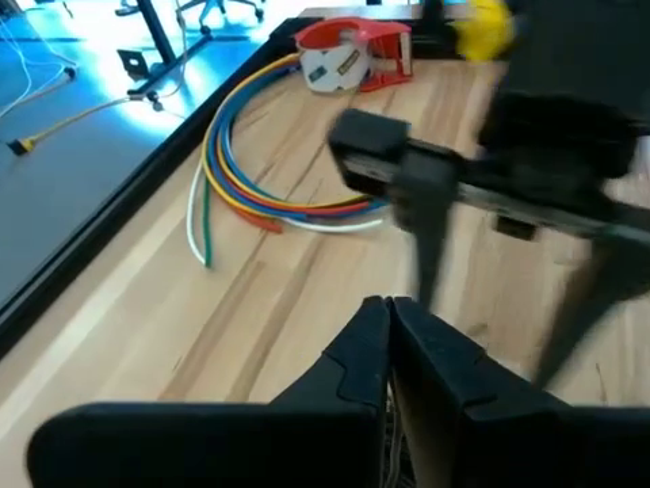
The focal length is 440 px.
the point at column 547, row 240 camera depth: 316 mm
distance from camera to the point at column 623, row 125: 133 mm
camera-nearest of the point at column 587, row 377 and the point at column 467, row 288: the point at column 587, row 377
